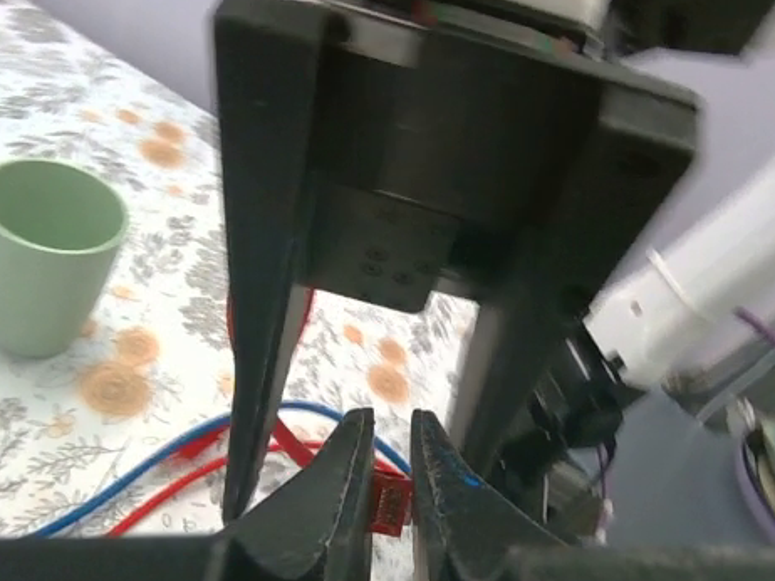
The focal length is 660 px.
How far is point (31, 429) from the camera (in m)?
0.378
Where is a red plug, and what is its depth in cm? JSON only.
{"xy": [393, 504], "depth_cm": 14.4}
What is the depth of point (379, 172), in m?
0.152
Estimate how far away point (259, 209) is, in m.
0.141
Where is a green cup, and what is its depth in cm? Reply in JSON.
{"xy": [46, 254], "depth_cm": 33.3}
